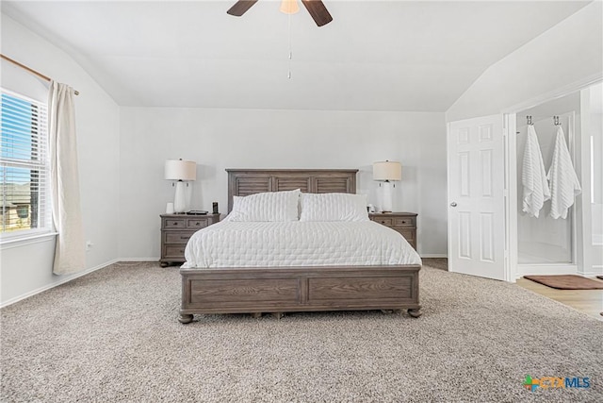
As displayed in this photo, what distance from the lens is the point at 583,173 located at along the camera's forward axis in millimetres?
3635

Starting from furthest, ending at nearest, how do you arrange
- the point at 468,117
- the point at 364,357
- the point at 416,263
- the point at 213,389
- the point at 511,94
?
1. the point at 468,117
2. the point at 511,94
3. the point at 416,263
4. the point at 364,357
5. the point at 213,389

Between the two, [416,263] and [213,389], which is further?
[416,263]

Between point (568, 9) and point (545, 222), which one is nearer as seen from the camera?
point (568, 9)

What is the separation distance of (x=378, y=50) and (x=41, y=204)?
4.28 m

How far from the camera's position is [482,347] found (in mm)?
1809

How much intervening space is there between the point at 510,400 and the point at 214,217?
3.70m

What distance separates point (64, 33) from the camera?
2.95 metres

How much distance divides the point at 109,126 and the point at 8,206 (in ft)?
6.14

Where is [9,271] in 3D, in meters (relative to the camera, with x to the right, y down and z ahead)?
(-2.78, 0.66, 2.59)

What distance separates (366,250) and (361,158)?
265cm

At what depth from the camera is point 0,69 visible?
2.52 metres

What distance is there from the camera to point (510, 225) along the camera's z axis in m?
3.33

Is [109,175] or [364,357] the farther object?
[109,175]

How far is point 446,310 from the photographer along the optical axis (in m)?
2.41

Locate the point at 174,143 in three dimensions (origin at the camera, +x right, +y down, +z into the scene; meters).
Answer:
(-2.09, -0.95, 4.48)

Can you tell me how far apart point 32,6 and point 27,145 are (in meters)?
1.34

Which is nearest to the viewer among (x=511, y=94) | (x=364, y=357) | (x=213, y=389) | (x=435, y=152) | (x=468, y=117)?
(x=213, y=389)

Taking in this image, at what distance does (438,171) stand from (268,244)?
3.70 m

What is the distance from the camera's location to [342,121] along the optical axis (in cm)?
464

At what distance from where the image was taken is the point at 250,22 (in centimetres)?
284

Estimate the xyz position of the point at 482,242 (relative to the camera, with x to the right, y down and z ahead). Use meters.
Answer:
(2.33, 0.52, 3.49)

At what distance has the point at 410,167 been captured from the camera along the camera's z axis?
15.4 ft
